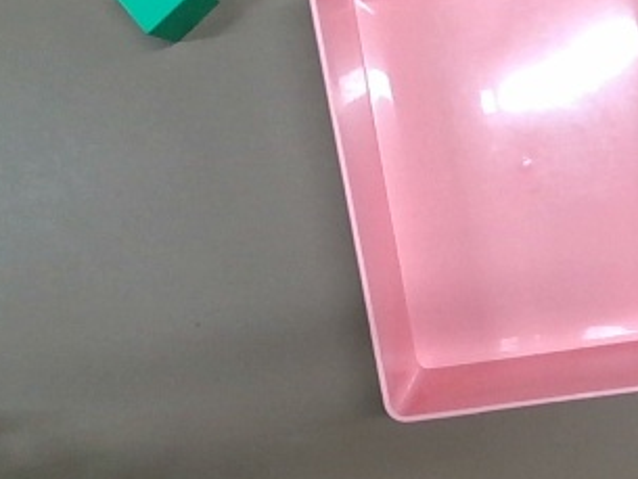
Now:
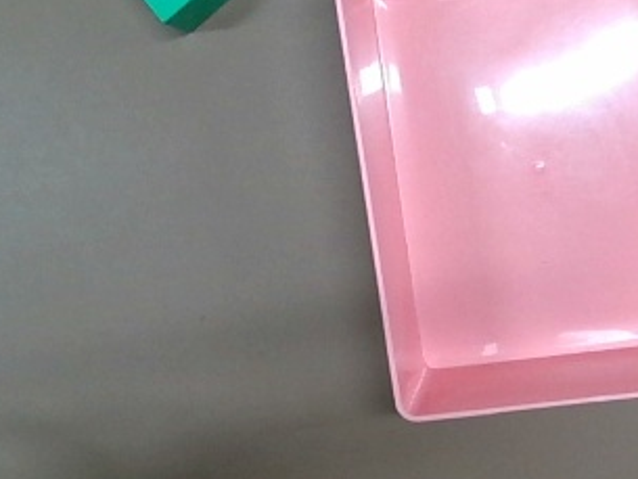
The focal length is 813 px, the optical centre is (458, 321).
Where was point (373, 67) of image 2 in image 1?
[356, 72]
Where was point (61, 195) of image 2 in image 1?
[57, 207]
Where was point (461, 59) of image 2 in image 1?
[444, 59]
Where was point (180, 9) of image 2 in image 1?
[164, 19]
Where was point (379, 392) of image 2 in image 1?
[368, 394]
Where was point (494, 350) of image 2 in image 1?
[487, 349]
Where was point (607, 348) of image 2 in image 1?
[600, 344]
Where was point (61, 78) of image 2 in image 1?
[53, 92]
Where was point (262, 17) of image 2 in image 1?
[246, 25]
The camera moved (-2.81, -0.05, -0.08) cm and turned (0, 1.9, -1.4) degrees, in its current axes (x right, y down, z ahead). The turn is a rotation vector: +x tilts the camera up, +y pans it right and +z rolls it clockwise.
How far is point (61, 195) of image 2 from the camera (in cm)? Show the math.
In image 1: (57, 207)
Lens distortion: small
Corrected for the turn = (57, 207) rotated by (0, -1.9, 1.4) degrees = (26, 195)
Disparity in x = 26 - 61 = -35 px
Pixels from centre = 26 - 458 = -432 px
Depth = (focal length * move right - pixels from centre * move ahead) / disparity = (813 * (-2.81) - (-432) * (-0.08)) / (-35) = (-2284.53 - 34.56) / (-35) = -2319.09 / (-35) = 66.3 cm
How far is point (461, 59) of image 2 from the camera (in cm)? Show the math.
In image 1: (444, 59)
Lens distortion: small
Corrected for the turn = (444, 59) rotated by (0, -1.9, 1.4) degrees = (423, 58)
Disparity in x = 423 - 461 = -38 px
Pixels from centre = 423 - 458 = -35 px
Depth = (focal length * move right - pixels from centre * move ahead) / disparity = (813 * (-2.81) - (-35) * (-0.08)) / (-38) = (-2284.53 - 2.8) / (-38) = -2287.33 / (-38) = 60.2 cm
